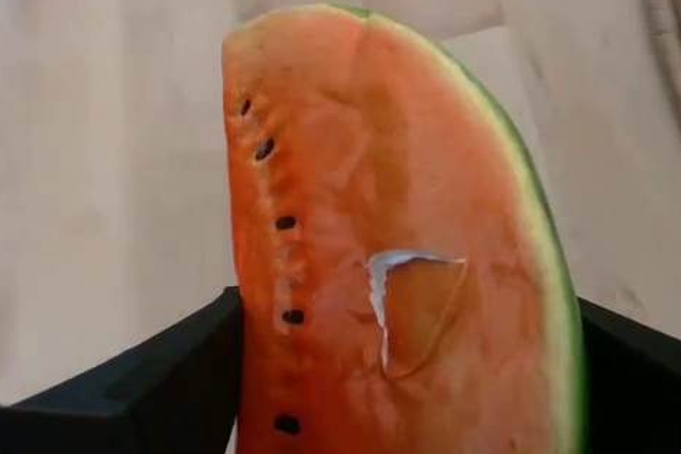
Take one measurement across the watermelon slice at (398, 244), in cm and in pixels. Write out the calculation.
True size ≈ 5.9 cm
Endpoints: (234, 249), (558, 240)
Size in the image = √((558 − 234)² + (249 − 240)²) = 324 px
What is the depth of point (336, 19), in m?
0.092
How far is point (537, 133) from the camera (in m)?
0.147
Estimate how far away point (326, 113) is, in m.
0.088
